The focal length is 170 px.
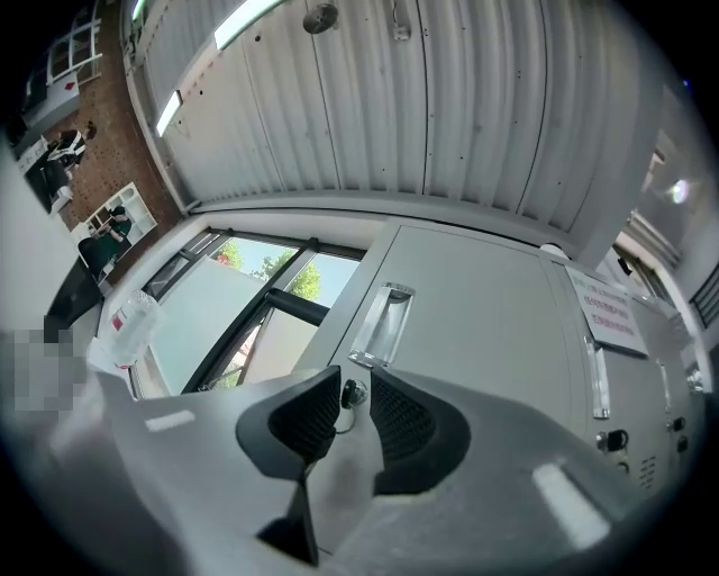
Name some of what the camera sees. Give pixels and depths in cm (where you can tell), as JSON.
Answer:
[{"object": "key", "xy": [351, 394]}, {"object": "recessed handle", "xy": [380, 327], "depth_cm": 17.0}]

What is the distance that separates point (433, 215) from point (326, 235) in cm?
90.2

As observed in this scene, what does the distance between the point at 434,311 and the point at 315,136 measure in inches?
63.11

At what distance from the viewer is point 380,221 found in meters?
1.15

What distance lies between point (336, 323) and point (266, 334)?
115.2 cm

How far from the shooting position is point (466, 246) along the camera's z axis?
0.24m

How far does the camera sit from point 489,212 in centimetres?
92.7

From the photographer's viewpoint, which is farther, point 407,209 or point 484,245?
point 407,209

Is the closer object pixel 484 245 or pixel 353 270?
pixel 484 245

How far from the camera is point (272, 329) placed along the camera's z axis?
3.664ft

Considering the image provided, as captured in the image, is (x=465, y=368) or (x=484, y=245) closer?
(x=465, y=368)

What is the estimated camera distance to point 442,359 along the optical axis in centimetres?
13.7

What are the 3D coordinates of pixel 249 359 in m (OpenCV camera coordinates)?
(-0.745, 0.529, 1.023)

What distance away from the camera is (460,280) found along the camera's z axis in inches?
7.65

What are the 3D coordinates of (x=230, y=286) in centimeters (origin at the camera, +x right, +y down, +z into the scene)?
(-120.4, 1.9, 141.9)

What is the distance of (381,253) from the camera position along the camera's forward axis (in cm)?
25.1

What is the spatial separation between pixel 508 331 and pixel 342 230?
4.403 ft

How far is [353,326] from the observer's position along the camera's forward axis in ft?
0.57
